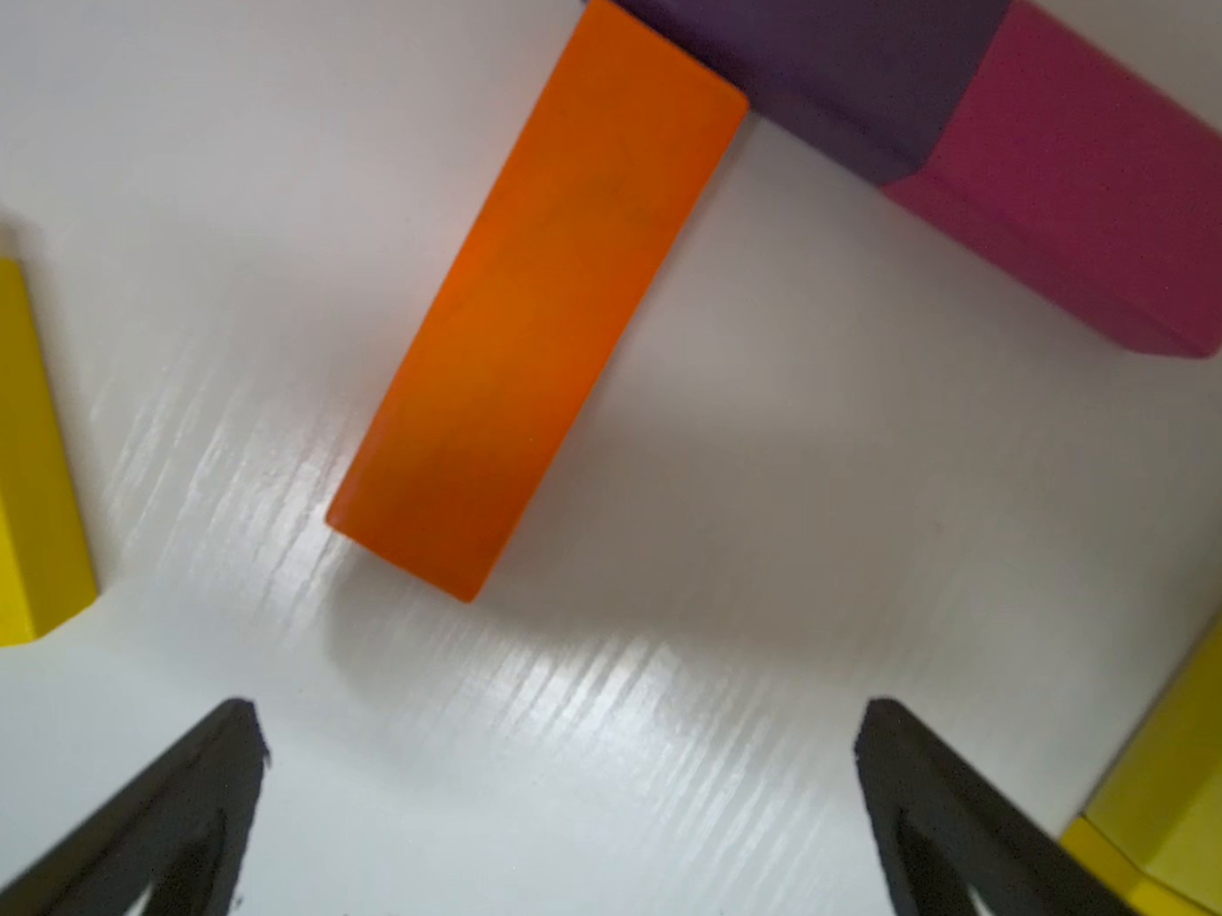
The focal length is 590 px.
Length of the straight line joining the purple block at pixel <799, 12> and the orange block at pixel <538, 297> in cm? Just the number.
5.6
would the orange block at pixel <538, 297> be more than 6 centimeters across
no
Longest visible extent of the orange block at pixel <538, 297> in cm? Just the number.
8.9
